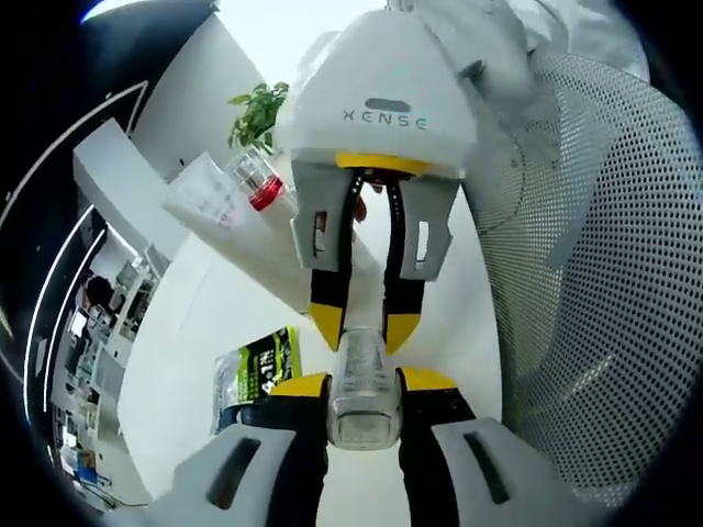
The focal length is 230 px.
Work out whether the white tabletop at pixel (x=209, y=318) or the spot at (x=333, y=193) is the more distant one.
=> the white tabletop at pixel (x=209, y=318)
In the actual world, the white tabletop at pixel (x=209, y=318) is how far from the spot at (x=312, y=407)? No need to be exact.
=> It's about 15 inches.
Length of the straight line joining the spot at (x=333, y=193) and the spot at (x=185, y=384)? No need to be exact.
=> 16 inches or so.
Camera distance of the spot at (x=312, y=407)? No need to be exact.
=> About 3 inches from the camera.
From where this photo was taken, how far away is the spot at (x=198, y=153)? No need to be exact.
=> It's roughly 89 inches from the lens.
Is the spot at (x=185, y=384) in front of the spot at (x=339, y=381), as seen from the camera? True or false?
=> False.
